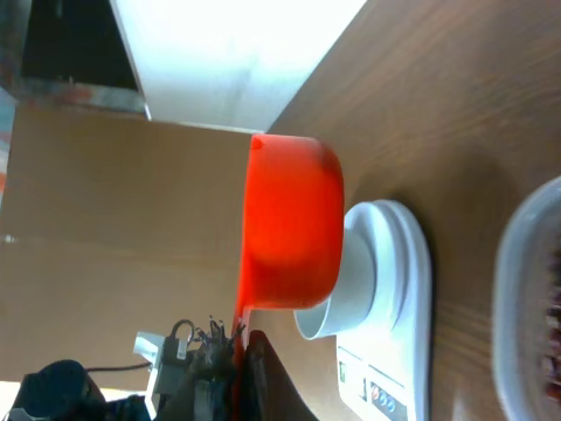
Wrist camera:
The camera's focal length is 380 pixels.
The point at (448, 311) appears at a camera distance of 317 mm.
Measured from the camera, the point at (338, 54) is 639 mm away.
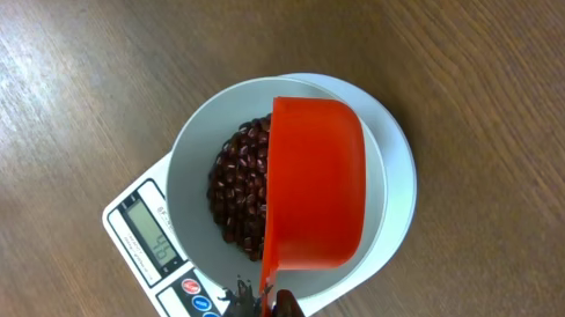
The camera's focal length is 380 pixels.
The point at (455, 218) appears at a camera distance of 263 mm.
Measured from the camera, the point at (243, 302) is 82 mm away.
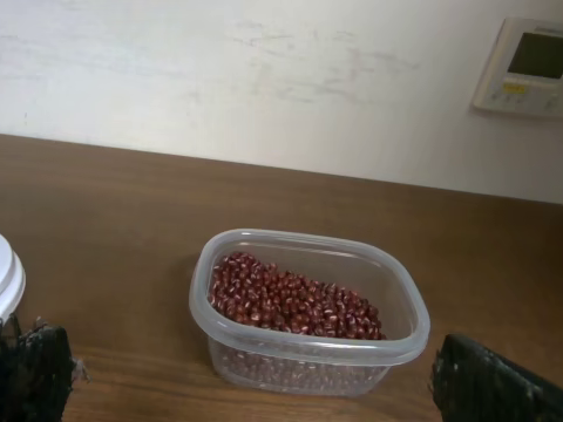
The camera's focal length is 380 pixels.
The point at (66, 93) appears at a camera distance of 564 mm.
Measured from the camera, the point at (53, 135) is 595 mm away.
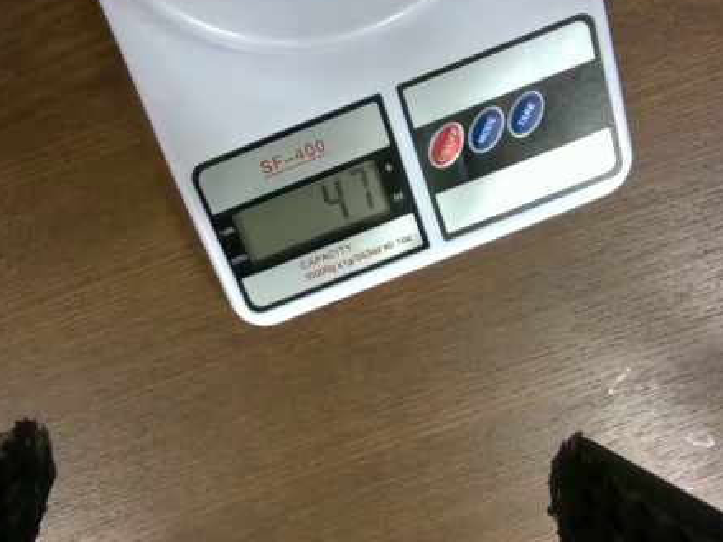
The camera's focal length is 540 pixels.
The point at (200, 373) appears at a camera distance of 207 mm.
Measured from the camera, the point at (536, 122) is 189 mm away.
